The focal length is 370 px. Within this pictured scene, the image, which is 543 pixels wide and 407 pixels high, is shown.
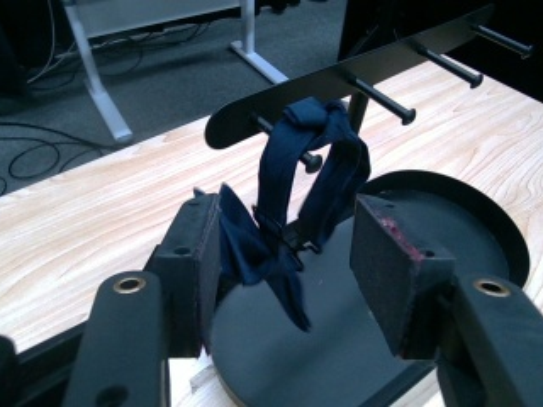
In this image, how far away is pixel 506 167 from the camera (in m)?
0.439

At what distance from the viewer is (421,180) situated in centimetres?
38.6

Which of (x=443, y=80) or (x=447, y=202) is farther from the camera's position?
(x=443, y=80)

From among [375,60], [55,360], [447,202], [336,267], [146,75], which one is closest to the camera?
[55,360]

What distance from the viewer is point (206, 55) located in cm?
183.8

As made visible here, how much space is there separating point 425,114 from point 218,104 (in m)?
1.203

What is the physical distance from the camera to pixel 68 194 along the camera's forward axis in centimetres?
37.7

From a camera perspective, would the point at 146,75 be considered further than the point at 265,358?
Yes

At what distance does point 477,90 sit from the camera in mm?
544

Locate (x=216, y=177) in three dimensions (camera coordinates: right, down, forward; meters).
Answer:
(-0.061, -0.029, 0.405)

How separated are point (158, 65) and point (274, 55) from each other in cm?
58.5

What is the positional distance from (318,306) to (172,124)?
1305 millimetres

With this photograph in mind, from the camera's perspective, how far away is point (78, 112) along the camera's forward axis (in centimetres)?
150.2

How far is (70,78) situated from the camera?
1655mm

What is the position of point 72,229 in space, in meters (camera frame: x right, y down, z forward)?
(-0.194, 0.026, 0.348)

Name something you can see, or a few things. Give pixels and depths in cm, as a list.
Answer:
- navy strap (291,178): 16.0 cm

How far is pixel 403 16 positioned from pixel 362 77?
131.6 centimetres

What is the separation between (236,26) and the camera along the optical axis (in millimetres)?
2061
